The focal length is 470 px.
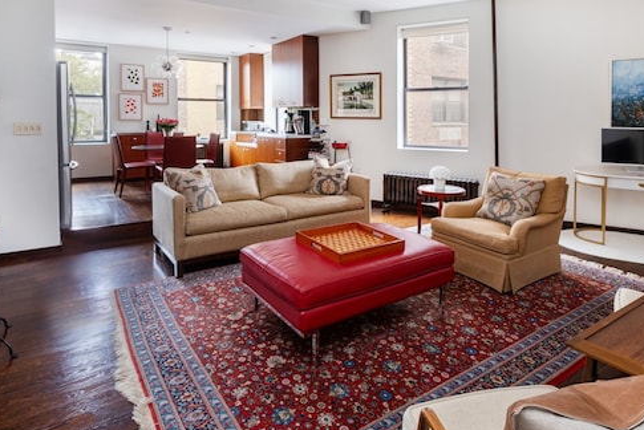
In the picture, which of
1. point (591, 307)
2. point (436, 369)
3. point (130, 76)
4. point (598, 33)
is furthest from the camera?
point (130, 76)

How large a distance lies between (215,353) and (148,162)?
15.2 feet

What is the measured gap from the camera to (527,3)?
5367mm

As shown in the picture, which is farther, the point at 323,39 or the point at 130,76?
the point at 130,76

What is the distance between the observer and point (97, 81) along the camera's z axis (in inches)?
327

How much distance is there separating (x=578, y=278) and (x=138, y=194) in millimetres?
5722

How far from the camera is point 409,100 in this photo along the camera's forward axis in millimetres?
6548

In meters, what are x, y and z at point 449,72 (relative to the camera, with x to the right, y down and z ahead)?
(1.69, -1.89, 6.17)

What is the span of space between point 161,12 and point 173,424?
16.9 feet

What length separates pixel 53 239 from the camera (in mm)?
4505

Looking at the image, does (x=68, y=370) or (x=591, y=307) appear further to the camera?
(x=591, y=307)

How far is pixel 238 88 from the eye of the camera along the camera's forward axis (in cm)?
974

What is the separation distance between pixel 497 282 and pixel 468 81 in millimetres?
3427

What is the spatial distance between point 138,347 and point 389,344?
1.41 meters

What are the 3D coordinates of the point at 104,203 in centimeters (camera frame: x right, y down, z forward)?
(-281, -15, 612)

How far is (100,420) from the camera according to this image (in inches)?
80.3

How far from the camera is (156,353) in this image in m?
2.59

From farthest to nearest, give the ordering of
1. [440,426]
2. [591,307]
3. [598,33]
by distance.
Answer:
1. [598,33]
2. [591,307]
3. [440,426]

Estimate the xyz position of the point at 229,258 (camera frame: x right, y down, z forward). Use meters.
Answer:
(-0.83, 0.38, 4.22)

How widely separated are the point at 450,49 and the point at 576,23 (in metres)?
1.52

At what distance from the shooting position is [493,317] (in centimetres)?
303

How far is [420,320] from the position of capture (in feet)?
9.82

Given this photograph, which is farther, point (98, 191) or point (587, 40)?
point (98, 191)
